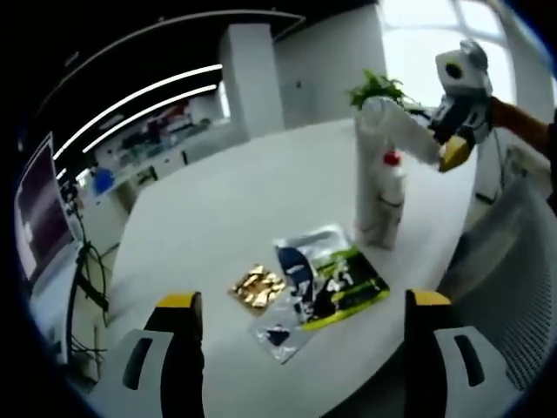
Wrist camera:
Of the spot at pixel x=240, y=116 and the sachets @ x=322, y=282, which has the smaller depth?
the sachets @ x=322, y=282

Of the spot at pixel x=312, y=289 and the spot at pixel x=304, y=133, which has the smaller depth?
the spot at pixel x=312, y=289

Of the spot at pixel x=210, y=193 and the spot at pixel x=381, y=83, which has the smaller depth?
the spot at pixel x=210, y=193

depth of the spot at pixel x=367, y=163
19 cm

